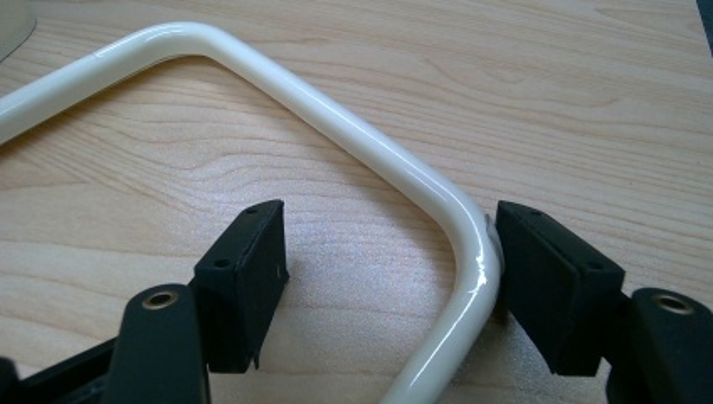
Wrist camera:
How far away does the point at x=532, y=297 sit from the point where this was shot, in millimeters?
Approximately 76 millimeters.
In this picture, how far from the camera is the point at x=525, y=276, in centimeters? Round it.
Approximately 8 centimeters.
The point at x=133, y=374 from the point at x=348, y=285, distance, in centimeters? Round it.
Approximately 6 centimeters.
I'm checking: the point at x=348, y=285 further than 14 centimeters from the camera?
No.
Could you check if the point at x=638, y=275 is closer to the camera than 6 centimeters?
No.
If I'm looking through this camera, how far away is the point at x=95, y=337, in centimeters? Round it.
Approximately 10 centimeters.
